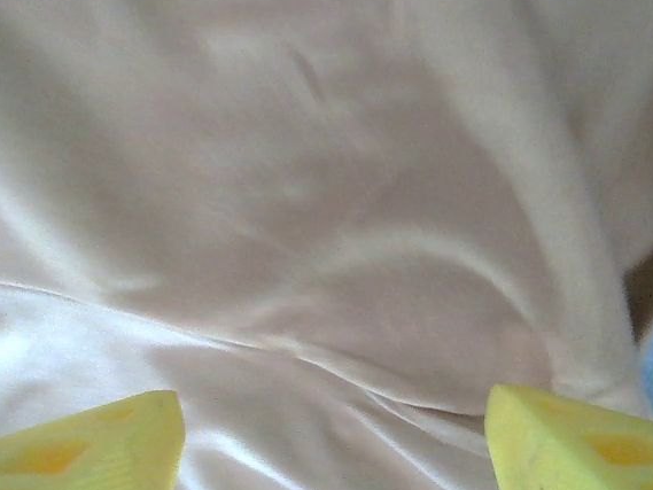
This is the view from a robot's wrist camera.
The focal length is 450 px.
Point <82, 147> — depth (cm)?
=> 11.8 cm
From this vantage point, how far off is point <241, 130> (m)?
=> 0.111 m
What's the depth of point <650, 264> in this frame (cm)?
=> 11.1 cm
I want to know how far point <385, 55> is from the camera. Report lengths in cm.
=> 10.2 cm
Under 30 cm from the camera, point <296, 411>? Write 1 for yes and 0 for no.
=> 1
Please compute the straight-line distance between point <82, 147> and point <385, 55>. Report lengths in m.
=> 0.081 m
